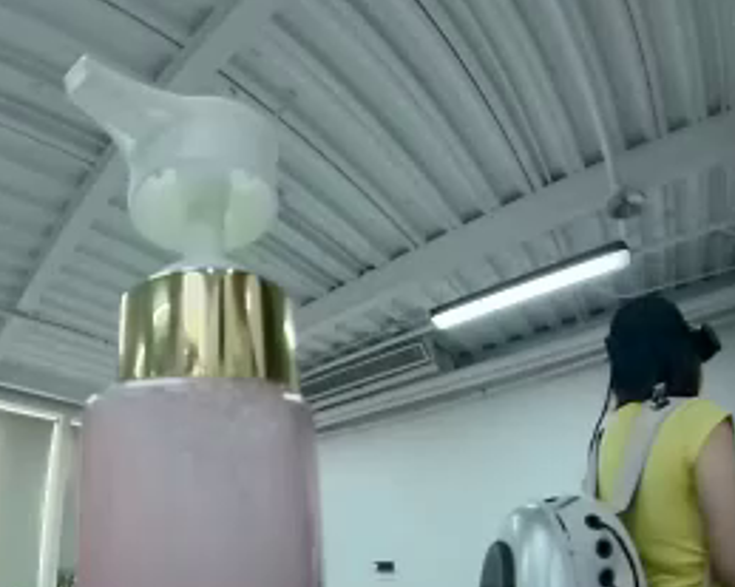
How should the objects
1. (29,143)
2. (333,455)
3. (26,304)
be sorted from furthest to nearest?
(333,455), (26,304), (29,143)

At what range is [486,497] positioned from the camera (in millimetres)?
3652

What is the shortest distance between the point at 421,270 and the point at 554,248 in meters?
0.988

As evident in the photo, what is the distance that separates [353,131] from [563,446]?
9.597ft

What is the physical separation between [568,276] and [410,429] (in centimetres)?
232.6

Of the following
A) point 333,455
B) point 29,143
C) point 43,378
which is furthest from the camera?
point 333,455

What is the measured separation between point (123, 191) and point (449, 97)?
5.501 feet

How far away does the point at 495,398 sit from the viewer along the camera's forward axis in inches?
159.84

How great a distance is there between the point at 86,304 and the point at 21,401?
6.110 feet

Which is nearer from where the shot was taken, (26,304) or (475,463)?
(26,304)

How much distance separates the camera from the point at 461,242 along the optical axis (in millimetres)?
2828

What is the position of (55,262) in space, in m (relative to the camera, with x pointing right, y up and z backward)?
(-1.744, 0.300, -2.120)

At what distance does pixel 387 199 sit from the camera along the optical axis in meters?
2.619

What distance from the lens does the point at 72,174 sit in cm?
195.5

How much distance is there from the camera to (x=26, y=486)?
10.193 feet

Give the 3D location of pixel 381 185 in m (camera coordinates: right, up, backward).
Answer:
(0.088, 0.591, -2.543)

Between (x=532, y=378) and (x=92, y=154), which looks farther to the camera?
(x=532, y=378)

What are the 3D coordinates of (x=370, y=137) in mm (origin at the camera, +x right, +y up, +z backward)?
(36, 769, -2263)

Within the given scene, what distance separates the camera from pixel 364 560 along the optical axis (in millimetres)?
3886

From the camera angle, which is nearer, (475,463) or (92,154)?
(92,154)

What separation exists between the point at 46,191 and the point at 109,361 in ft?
7.187

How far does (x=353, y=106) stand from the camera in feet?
6.817

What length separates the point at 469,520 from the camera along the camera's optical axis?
362.0 cm
